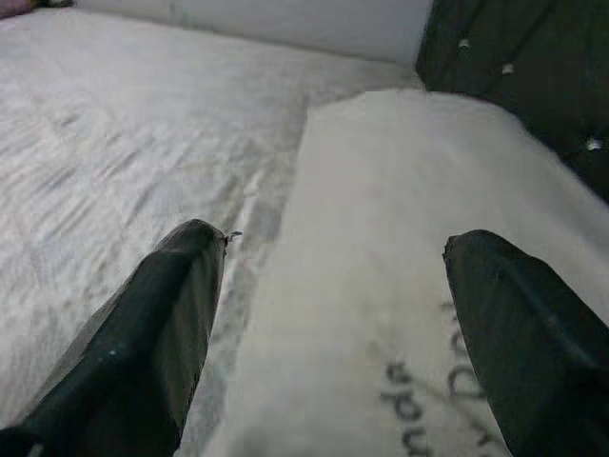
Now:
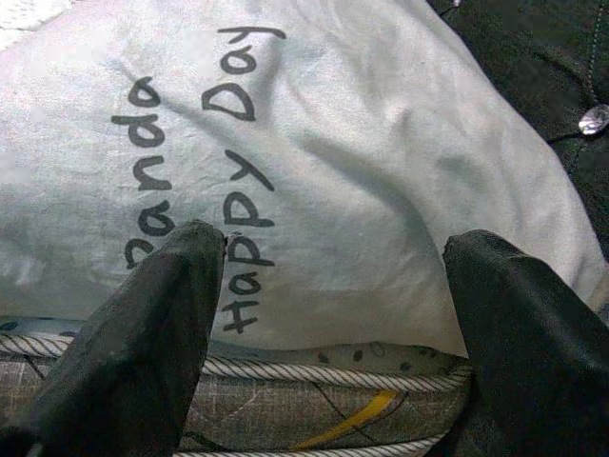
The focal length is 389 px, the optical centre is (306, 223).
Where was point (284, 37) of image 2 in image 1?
hidden
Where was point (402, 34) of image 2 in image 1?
[587, 280]
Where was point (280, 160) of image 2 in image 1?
hidden
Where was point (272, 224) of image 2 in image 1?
out of view
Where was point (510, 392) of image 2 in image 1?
on the gripper
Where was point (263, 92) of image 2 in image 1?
hidden
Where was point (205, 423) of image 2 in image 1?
out of view
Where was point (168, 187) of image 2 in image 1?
out of view
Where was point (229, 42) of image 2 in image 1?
[451, 323]
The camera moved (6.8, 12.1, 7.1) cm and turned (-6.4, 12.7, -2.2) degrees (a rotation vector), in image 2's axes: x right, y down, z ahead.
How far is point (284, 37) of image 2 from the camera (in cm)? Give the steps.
In image 1: hidden, so can't triangulate
Depth: about 18.5 cm
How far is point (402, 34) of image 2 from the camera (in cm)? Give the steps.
In image 1: (587, 280)
Lens distortion: small
Corrected for the turn = (587, 280) rotated by (6.4, -12.7, 2.2) degrees = (469, 240)
Disparity in y = 240 - 34 = 206 px
Pixels from centre = 240 - 223 = 17 px
Depth = (focal length * move down - pixels from centre * move ahead) / disparity = (389 * 12.1 - 17 * 7.1) / 206 = (4706.9 - 120.7) / 206 = 4586.2 / 206 = 22.3 cm
